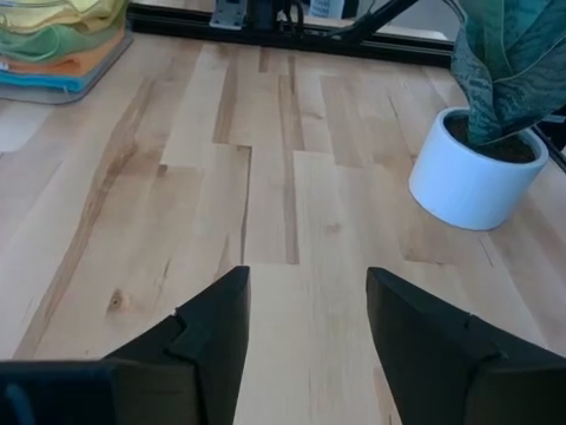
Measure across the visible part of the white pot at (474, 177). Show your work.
Physical span ≈ 9.5 cm
Edge pixels: (423, 143), (521, 193)
Span in the image = √((521 − 423)² + (193 − 143)²) = 110 px
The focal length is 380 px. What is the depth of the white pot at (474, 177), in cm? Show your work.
Distance = focal length × physical span / span in the image = 380 × 9.5 / 110 = 32.8 cm
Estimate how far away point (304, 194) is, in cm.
36.1
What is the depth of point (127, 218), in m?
0.313
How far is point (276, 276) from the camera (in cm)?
29.0
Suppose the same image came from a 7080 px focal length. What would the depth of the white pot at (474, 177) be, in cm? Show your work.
Distance = focal length × physical span / span in the image = 7080 × 9.5 / 110 = 611.5 cm
